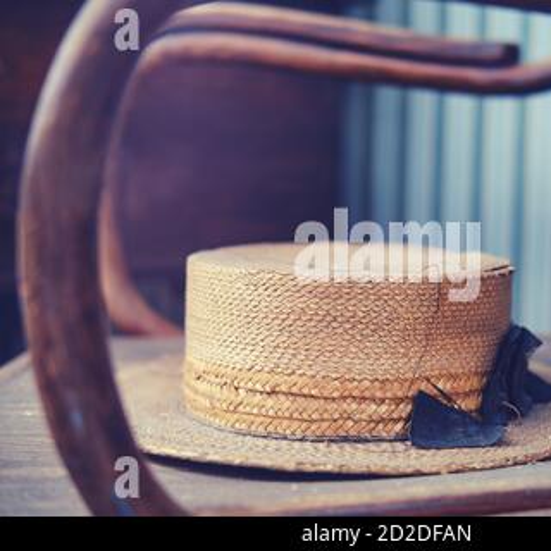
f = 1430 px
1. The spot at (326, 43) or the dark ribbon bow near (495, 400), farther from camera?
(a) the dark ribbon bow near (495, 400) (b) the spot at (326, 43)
(b) the spot at (326, 43)
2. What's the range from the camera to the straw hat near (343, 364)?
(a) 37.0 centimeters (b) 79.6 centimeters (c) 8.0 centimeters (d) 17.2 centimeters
(b) 79.6 centimeters
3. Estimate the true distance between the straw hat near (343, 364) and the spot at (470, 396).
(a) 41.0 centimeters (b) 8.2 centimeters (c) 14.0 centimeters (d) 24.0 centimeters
(b) 8.2 centimeters
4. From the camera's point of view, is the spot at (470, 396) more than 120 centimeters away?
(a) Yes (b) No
(b) No
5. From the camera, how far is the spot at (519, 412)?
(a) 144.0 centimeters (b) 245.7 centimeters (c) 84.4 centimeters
(c) 84.4 centimeters
